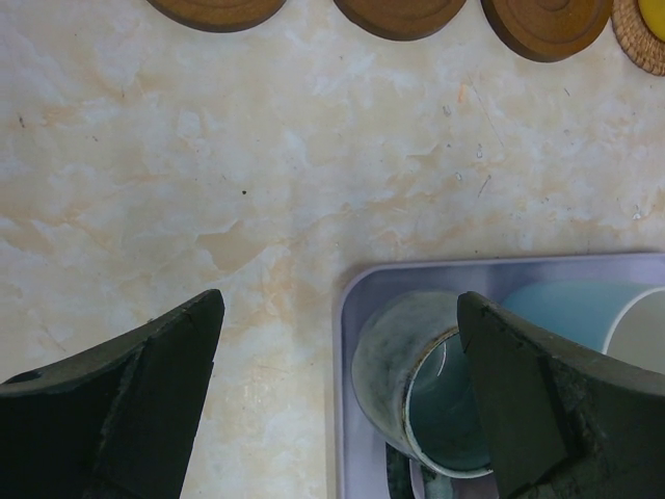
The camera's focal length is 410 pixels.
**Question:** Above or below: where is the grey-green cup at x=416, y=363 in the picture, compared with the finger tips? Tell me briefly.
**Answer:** The grey-green cup at x=416, y=363 appears below the finger tips in the picture.

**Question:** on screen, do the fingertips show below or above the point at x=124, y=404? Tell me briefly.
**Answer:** In the image, the fingertips are above the point at x=124, y=404.

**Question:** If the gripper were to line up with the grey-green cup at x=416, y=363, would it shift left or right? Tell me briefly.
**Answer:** Right, judging by the image.

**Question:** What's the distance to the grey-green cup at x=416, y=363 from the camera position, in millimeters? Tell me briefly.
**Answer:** 192mm or so.

